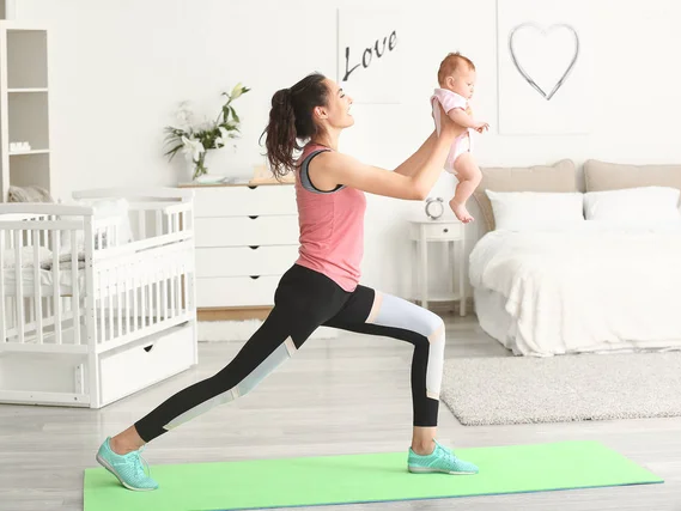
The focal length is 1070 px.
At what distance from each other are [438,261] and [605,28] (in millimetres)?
1724

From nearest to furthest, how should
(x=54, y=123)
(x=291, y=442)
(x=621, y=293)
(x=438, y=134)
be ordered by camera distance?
(x=438, y=134)
(x=291, y=442)
(x=621, y=293)
(x=54, y=123)

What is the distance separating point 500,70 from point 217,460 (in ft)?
12.2

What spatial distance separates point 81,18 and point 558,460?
3.99 m

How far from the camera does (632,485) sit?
3.09 meters

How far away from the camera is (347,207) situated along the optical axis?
9.53 ft

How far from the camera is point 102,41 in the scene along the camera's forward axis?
6.10 m

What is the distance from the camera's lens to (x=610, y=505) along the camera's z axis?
291cm

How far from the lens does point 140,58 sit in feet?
20.1

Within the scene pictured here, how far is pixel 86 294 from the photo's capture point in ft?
13.6

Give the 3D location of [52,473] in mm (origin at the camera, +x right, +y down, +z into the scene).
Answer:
(-888, 670, 3304)

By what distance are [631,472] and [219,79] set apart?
3.76 metres

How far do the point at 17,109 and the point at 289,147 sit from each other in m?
3.41

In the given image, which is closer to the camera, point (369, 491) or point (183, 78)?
point (369, 491)

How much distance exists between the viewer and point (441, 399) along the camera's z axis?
4192mm

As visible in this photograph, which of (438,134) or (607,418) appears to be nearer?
(438,134)

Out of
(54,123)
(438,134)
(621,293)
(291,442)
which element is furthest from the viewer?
(54,123)

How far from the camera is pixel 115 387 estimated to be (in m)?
4.27

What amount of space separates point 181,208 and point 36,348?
1104mm

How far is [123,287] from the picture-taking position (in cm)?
445

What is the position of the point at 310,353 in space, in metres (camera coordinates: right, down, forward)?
(-0.15, 0.48, 5.30)

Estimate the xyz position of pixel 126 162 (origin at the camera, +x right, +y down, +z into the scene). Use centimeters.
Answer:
(-124, -54, 620)

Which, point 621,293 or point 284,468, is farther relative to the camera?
point 621,293
